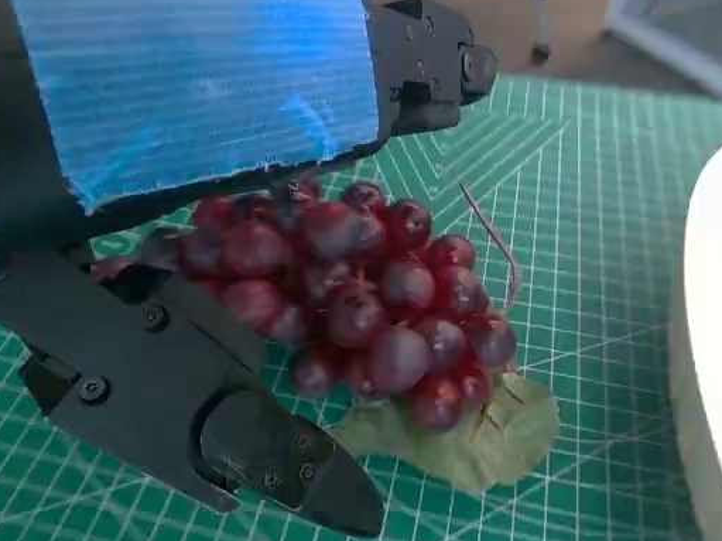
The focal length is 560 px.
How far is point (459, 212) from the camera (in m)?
0.253
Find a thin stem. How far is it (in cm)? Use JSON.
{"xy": [492, 239], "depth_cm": 24.3}
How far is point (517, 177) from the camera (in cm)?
27.1
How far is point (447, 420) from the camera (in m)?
0.149
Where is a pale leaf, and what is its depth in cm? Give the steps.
Location: (468, 434)
Endpoints: (382, 454), (559, 418)
Apparent size = √((559 − 382)² + (454 − 418)²) = 181 px
True size ≈ 5.4 cm
Depth = focal length × true size / apparent size = 560 × 5.4 / 181 = 16.7 cm
